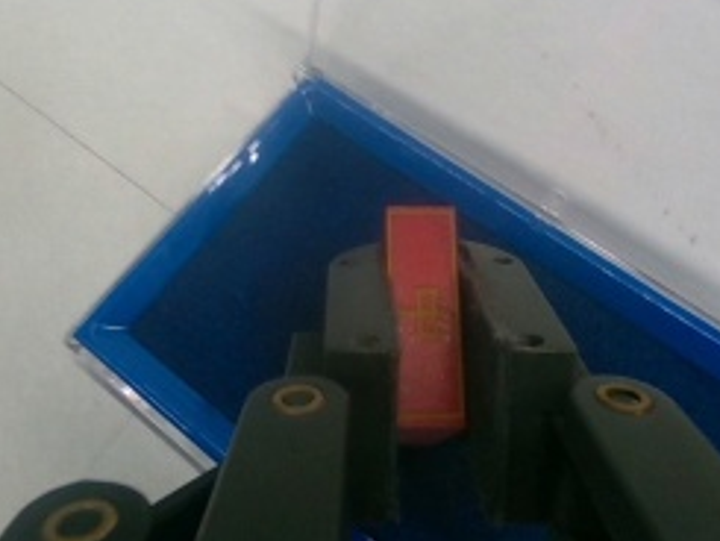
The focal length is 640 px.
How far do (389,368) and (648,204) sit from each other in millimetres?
108

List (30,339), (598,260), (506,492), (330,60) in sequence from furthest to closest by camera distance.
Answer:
(330,60) > (30,339) > (598,260) > (506,492)

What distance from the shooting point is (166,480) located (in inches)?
5.63

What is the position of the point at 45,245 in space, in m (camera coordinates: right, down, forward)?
(-0.081, -0.006, 0.164)

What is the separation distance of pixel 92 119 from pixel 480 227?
11.1cm

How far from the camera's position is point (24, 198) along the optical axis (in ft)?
0.554

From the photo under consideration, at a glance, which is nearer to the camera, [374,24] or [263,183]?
[263,183]

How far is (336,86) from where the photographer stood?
15.2cm

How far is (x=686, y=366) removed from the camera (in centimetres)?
12.9

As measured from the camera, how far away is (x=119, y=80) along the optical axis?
179 mm

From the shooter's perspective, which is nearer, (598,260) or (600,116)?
(598,260)

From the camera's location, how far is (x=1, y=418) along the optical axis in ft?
0.492

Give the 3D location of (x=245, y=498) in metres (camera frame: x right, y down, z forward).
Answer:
(-0.010, 0.020, 0.056)

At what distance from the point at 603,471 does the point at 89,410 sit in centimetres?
12.4

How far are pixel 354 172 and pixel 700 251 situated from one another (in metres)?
0.085

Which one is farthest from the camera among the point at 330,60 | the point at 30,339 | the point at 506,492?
the point at 330,60

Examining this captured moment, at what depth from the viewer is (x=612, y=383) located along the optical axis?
7.2 centimetres

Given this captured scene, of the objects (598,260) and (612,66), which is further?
(612,66)

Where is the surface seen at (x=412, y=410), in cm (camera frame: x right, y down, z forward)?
(0.7, 1.9, 8.8)

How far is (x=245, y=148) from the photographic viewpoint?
0.150 meters

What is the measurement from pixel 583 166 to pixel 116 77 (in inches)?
5.12

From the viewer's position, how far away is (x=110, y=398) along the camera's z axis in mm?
150
